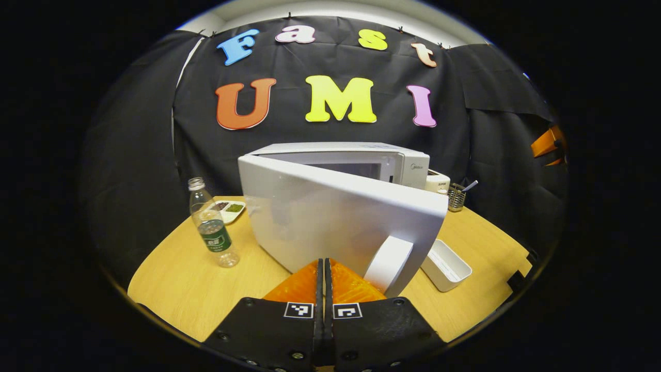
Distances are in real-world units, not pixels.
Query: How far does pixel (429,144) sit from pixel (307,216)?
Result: 91.6 centimetres
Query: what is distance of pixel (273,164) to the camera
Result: 20.7 centimetres
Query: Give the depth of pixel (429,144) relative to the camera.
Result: 78.5 centimetres
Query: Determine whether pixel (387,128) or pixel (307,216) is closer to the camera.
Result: Pixel (307,216)
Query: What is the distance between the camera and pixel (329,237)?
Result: 16.3 centimetres
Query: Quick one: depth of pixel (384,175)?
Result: 35.3 centimetres
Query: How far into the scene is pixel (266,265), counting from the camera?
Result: 30.9 centimetres
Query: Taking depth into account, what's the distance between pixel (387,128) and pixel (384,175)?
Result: 55.0 centimetres
